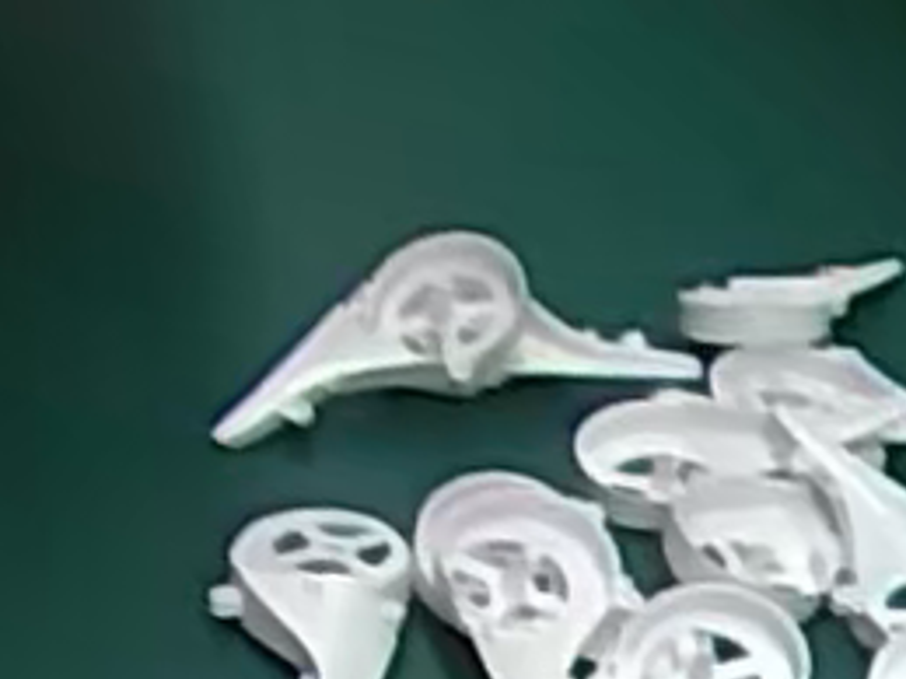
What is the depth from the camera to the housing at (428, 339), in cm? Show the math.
Opposite edges: (212, 431), (698, 360)
Real size parallel to the image plane ~ 13.8 cm
Apparent size = sqrt((698 - 212)**2 + (431 - 360)**2) = 491 px
Focal length ~ 2230 px
Depth = focal length * real size / apparent size = 2230 * 13.8 / 491 = 62.7 cm
